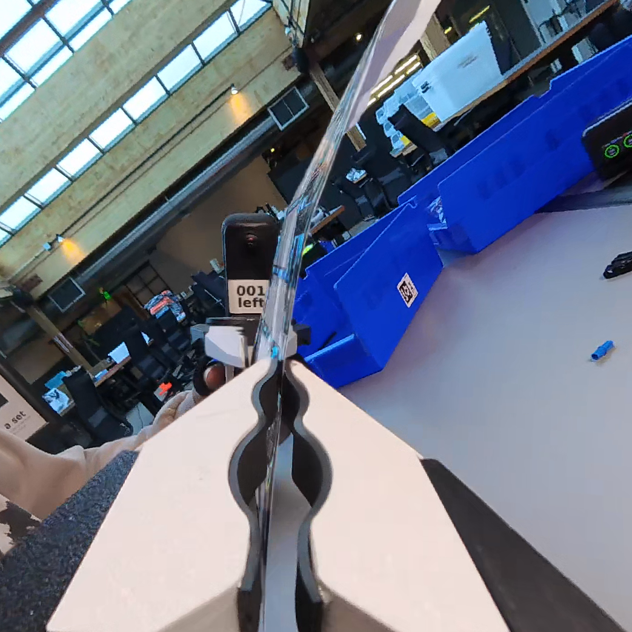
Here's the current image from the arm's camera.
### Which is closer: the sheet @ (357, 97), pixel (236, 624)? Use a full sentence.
In this photo, of the sheet @ (357, 97) and pixel (236, 624), the one closer to the camera is pixel (236, 624).

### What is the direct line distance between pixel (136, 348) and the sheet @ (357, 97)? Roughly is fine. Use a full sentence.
The vector from pixel (136, 348) to the sheet @ (357, 97) has a length of 488 cm.

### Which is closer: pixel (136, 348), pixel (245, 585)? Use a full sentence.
Between pixel (136, 348) and pixel (245, 585), the lens is nearest to pixel (245, 585).

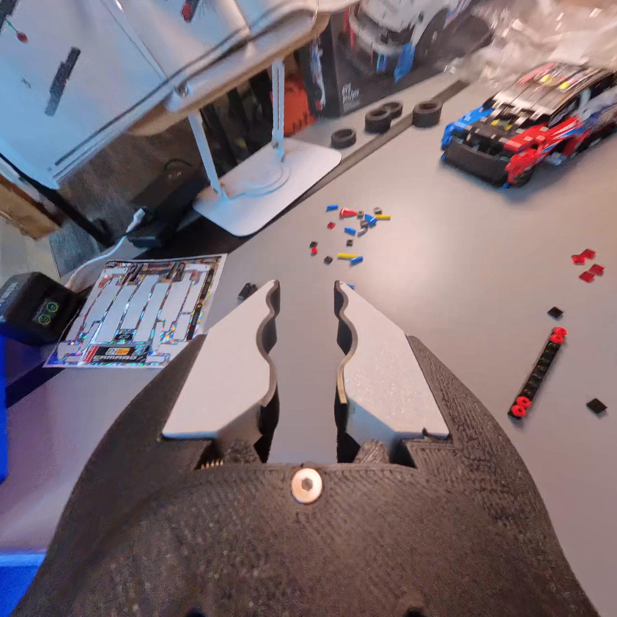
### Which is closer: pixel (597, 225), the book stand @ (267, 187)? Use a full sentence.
In this photo, of pixel (597, 225) and the book stand @ (267, 187), the one closer to the camera is pixel (597, 225).

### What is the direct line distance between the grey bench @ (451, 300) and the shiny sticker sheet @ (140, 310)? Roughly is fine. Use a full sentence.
The vector from the grey bench @ (451, 300) to the shiny sticker sheet @ (140, 310) has a length of 36 cm.

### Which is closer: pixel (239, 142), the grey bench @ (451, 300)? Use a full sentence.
Between pixel (239, 142) and the grey bench @ (451, 300), the lens is nearest to the grey bench @ (451, 300).

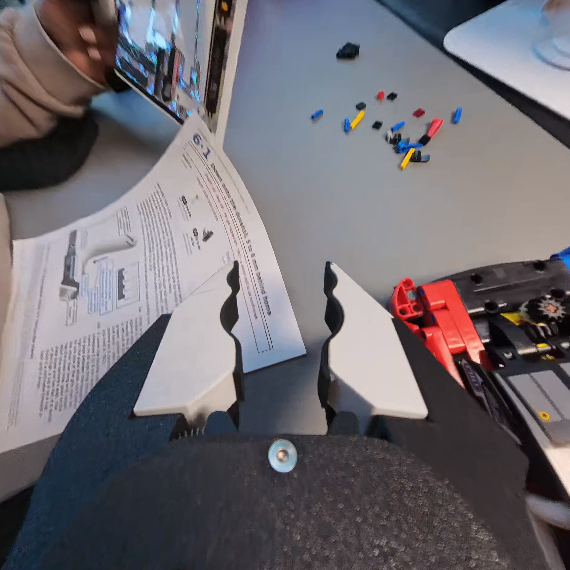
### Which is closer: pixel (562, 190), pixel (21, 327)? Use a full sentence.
In this photo, of pixel (562, 190) and pixel (21, 327), the one closer to the camera is pixel (562, 190).

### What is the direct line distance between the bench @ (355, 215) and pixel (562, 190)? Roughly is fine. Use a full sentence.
The vector from the bench @ (355, 215) to pixel (562, 190) has a length of 16 cm.

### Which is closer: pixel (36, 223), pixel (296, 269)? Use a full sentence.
Between pixel (36, 223) and pixel (296, 269), the lens is nearest to pixel (296, 269).

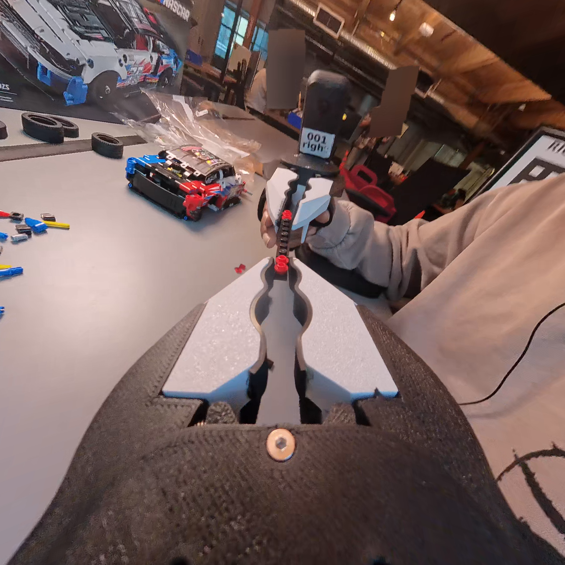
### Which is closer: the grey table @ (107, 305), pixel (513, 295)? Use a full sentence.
In this photo, of the grey table @ (107, 305) and pixel (513, 295), the one closer to the camera is the grey table @ (107, 305).

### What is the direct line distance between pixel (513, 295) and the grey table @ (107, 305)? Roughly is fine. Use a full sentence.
The vector from pixel (513, 295) to the grey table @ (107, 305) has a length of 40 cm.

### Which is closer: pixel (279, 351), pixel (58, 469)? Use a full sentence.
Between pixel (279, 351) and pixel (58, 469), the lens is nearest to pixel (58, 469).

